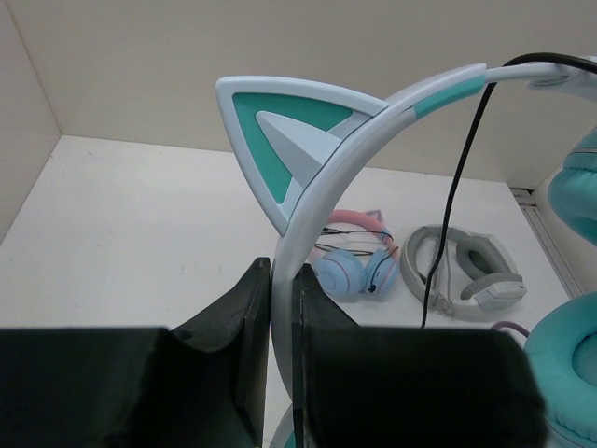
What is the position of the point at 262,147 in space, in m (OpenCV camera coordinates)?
(-0.012, -0.026, 0.118)

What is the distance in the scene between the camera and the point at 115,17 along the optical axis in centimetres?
59.8

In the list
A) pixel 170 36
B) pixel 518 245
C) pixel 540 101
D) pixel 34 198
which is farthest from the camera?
pixel 518 245

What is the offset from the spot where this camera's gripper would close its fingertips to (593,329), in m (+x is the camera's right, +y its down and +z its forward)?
(0.137, 0.029, 0.011)

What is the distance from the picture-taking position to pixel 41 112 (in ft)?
2.314

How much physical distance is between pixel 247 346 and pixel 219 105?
76mm

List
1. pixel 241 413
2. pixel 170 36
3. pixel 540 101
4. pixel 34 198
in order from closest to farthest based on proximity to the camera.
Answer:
pixel 241 413 → pixel 170 36 → pixel 34 198 → pixel 540 101

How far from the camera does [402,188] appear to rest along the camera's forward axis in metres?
0.881

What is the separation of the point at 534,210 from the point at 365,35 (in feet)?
2.159

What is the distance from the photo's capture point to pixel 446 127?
81.3cm

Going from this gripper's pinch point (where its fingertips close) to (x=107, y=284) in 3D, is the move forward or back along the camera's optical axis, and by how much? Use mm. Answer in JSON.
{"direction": "forward", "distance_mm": 451}

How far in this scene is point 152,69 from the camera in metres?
0.675

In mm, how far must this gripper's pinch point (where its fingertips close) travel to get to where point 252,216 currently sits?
603

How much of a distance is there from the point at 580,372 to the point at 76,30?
2.562 ft

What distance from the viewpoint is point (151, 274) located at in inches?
24.64

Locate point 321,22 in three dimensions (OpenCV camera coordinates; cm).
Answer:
(3.9, -34.8, 61.9)

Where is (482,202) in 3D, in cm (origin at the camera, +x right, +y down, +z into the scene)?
(45.8, -6.3, 90.6)

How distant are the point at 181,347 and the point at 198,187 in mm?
756

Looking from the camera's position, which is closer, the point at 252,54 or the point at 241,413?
the point at 241,413

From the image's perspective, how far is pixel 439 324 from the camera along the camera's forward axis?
0.670 meters

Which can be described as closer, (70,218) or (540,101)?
(70,218)

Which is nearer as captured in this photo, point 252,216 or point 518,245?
point 252,216

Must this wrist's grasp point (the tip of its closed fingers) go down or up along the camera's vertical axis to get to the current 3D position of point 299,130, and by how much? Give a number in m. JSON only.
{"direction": "up", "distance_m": 0.047}

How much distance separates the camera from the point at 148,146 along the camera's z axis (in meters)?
0.811

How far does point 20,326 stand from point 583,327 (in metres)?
0.665

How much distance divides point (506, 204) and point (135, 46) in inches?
35.43

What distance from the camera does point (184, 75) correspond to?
2.252 ft
